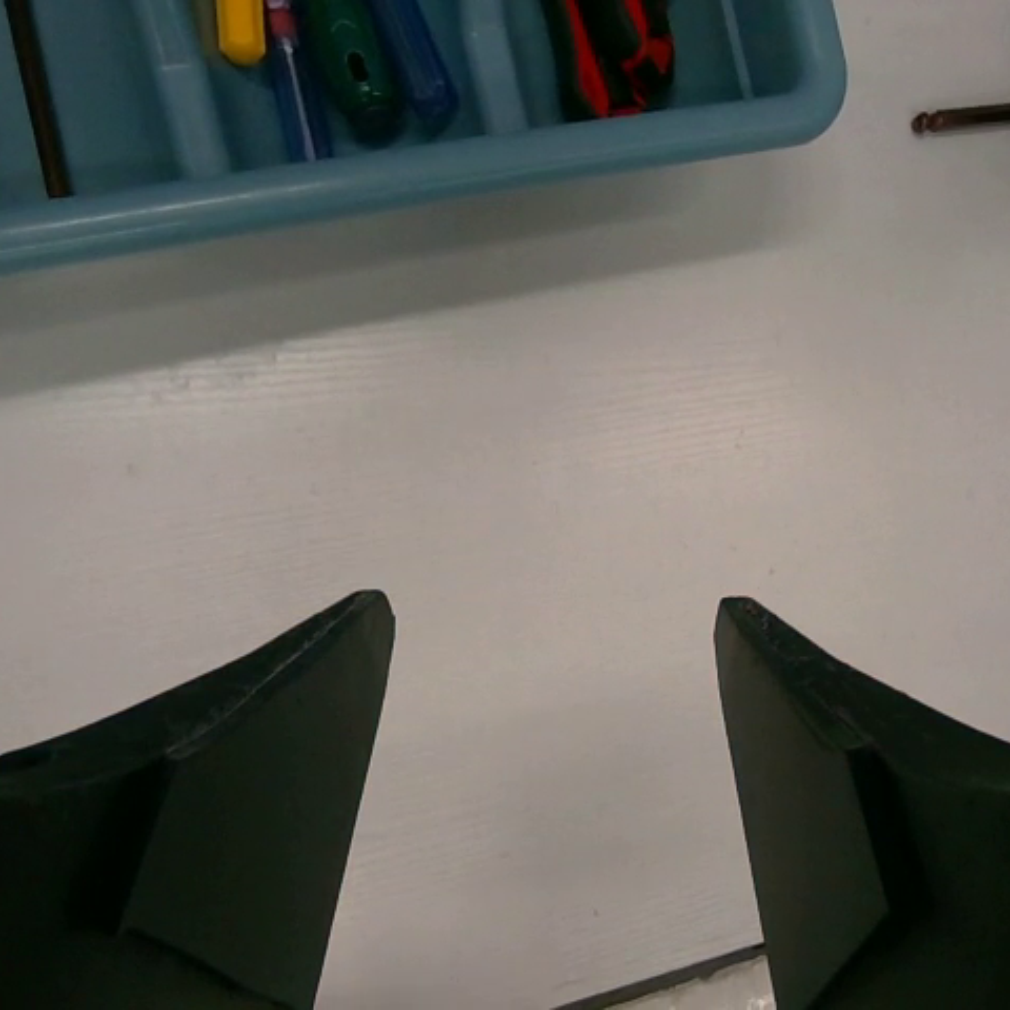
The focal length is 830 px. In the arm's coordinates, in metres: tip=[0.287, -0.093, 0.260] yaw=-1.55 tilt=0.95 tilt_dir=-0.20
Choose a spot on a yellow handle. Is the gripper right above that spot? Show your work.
Yellow handle: pixel (243, 43)
Where the gripper would land: (422, 571)
Offset right in the image ~ -0.078 m
Offset up in the image ~ 0.213 m
Image right, in the arm's axes = (cos(yaw), sin(yaw)) = (cos(-1.55), sin(-1.55)) = (0.021, -1.000)
Image up, in the arm's axes = (-sin(yaw), cos(yaw)) = (1.000, 0.021)
Move = offset right * image right + offset up * image up = -0.078 * (0.021, -1.000) + 0.213 * (1.000, 0.021) = (0.211, 0.082) m
Target = tip + move = (0.287, -0.093) + (0.211, 0.082) = (0.498, -0.011) m
Length of the move = sqrt(0.211**2 + 0.082**2) = 0.226 m
Lined up (within 0.02 m)? 0.226 >= 0.02, so no
